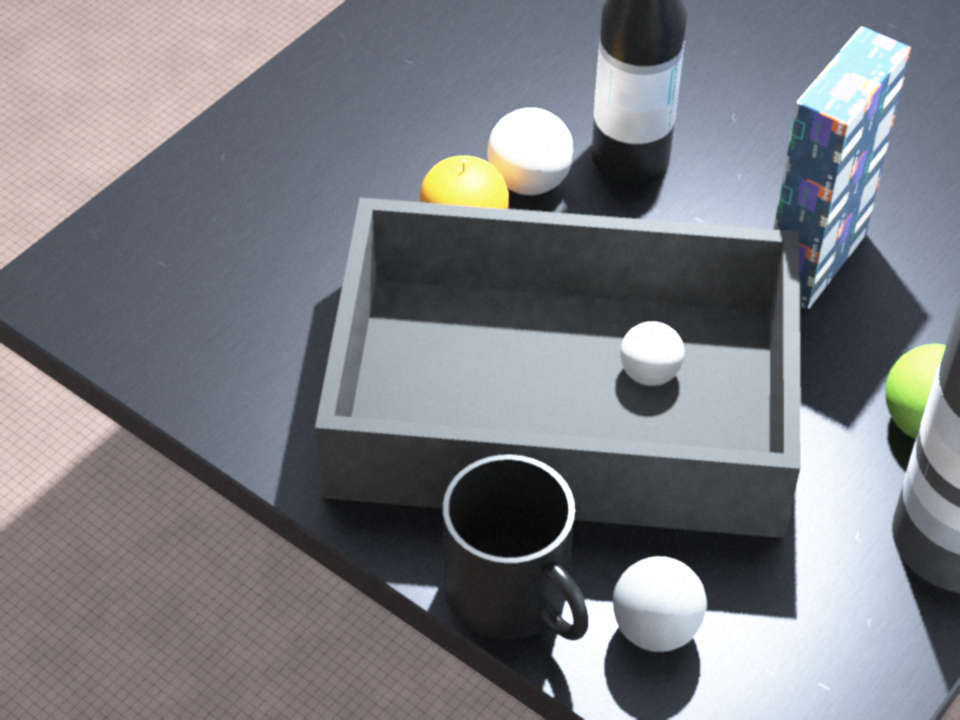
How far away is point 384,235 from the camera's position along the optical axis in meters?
1.332

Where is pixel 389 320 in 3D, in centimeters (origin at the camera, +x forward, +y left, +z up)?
(134.4, 6.3, 2.8)

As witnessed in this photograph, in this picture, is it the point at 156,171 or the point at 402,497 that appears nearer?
the point at 402,497

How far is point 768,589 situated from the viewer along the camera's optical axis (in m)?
1.209

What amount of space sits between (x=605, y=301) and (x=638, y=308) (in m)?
0.024

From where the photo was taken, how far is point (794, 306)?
1260 mm

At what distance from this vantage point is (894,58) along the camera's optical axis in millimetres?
1260

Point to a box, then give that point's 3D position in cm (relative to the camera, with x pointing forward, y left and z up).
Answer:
(839, 155), at (124.1, -23.2, 13.2)

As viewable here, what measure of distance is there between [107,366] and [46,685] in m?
0.632

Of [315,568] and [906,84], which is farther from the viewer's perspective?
[315,568]

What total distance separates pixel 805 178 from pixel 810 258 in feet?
0.231

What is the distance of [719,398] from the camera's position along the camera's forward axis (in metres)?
1.303

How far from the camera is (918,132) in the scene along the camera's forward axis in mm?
1474

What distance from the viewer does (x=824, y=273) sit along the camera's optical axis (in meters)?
1.350

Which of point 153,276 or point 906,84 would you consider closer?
point 153,276

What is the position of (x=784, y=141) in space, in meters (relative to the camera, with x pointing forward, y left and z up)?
(1.467, -0.232, 0.167)

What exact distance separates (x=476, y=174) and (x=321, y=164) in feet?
0.481

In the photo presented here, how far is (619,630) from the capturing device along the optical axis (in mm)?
1189
